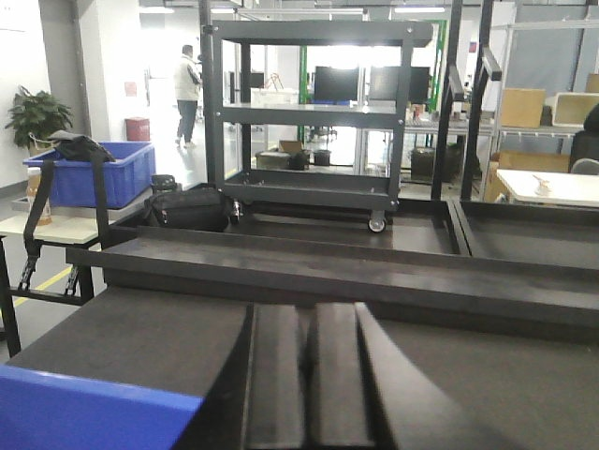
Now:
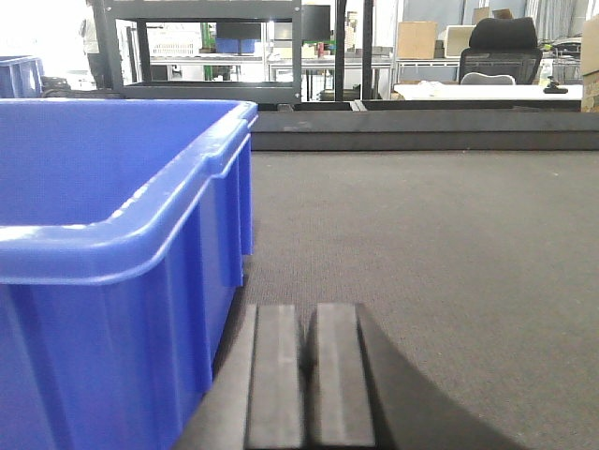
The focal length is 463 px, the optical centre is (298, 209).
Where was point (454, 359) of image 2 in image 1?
out of view
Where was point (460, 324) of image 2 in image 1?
out of view
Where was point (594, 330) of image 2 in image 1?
out of view
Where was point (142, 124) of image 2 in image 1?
hidden
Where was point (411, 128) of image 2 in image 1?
[528, 317]
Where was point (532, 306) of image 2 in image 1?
out of view
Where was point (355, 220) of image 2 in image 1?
out of view
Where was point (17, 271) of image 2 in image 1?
out of view
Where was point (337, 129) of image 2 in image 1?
[443, 307]
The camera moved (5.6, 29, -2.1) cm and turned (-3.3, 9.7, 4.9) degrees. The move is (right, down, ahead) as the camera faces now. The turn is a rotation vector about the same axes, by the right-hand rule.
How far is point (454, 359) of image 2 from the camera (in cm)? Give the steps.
Same point in image 1: out of view, so can't triangulate
Estimated depth ≈ 35.7 cm
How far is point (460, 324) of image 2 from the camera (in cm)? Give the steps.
Same point in image 1: out of view, so can't triangulate
Estimated depth ≈ 40.0 cm
